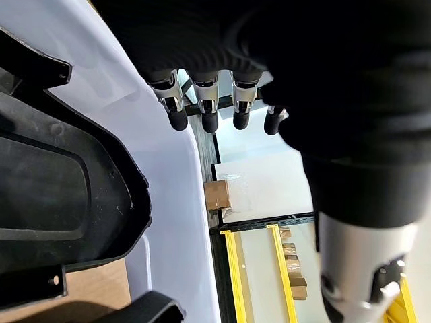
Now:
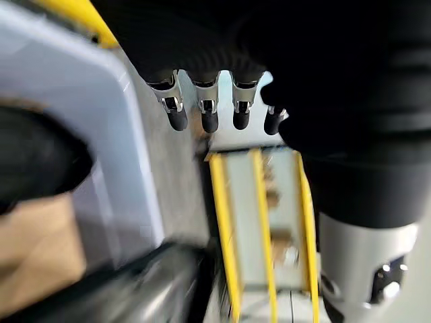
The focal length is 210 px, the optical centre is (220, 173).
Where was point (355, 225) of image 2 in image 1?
on the gripper
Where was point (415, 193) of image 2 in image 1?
on the gripper
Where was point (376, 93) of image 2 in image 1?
on the gripper
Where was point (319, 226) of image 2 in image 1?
on the gripper
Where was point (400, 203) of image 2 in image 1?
on the gripper
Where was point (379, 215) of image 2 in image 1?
on the gripper
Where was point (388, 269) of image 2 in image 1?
on the gripper
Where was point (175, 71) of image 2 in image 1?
on the gripper
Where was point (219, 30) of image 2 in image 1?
on the gripper
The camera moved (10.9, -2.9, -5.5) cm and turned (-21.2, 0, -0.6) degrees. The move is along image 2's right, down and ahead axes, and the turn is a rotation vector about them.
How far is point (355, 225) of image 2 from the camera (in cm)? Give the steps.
Same point in image 1: it moves with the camera, so can't triangulate
Estimated depth ≈ 7.2 cm
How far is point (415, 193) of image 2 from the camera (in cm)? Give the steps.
Same point in image 1: it moves with the camera, so can't triangulate
Estimated depth ≈ 6.1 cm
